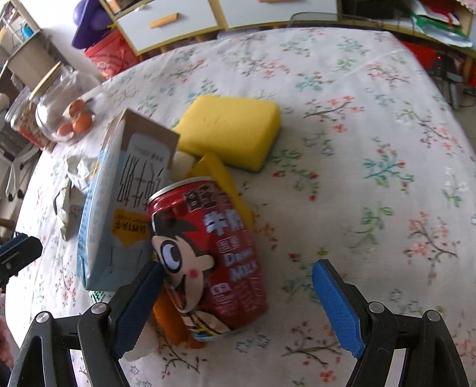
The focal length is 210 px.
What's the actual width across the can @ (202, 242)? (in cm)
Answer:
4.8 cm
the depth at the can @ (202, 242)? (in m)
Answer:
0.095 m
